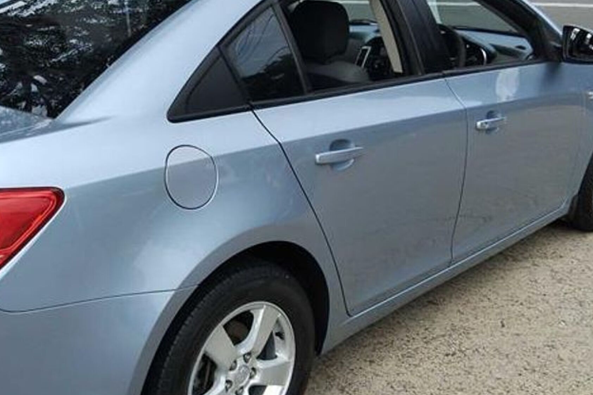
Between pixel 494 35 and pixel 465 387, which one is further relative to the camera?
pixel 494 35

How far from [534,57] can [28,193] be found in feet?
8.58

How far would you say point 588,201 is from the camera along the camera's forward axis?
440cm

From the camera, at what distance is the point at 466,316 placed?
365cm

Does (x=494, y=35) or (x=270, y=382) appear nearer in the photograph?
(x=270, y=382)

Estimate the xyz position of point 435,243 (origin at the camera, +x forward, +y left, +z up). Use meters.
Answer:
(3.23, -0.53, -0.18)

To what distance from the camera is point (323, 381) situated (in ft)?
10.3

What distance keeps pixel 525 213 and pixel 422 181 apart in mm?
973

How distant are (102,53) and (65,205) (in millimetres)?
600

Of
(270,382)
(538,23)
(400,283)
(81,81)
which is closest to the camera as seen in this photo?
(81,81)

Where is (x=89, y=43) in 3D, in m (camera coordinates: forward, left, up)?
(2.40, 0.63, 0.47)

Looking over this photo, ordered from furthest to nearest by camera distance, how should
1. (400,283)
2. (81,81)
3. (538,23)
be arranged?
(538,23)
(400,283)
(81,81)

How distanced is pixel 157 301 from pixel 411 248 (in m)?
1.29

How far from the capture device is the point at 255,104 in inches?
96.2

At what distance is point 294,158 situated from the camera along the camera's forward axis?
2.47m

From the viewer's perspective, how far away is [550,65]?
379 cm

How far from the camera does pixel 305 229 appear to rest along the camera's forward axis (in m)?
2.53

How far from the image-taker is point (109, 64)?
224 centimetres

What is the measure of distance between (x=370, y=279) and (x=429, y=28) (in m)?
1.01

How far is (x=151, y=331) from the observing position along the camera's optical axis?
2.10 m

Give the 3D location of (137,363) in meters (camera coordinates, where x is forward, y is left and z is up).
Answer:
(2.11, 0.42, -0.44)

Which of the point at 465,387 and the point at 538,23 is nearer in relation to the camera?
the point at 465,387

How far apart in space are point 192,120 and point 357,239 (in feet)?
2.73
